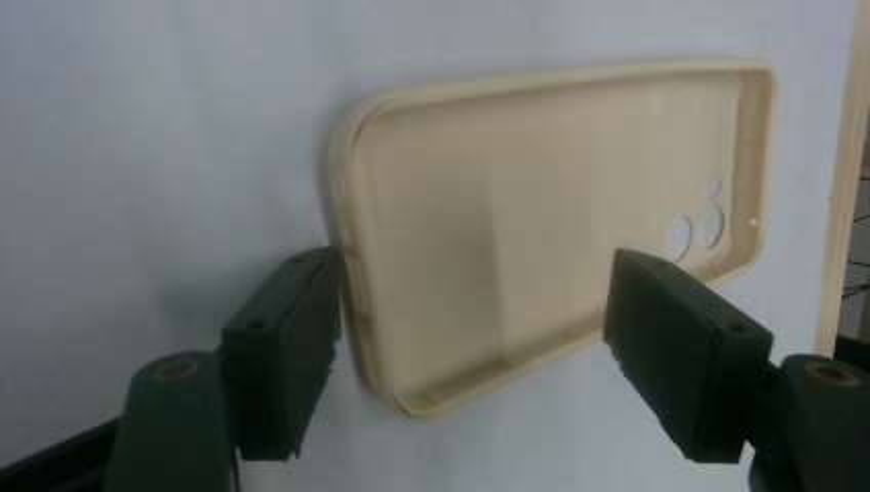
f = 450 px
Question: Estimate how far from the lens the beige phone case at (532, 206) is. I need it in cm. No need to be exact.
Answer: About 13 cm from the camera.

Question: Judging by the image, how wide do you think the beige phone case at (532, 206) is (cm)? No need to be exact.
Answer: Best guess: 9 cm.

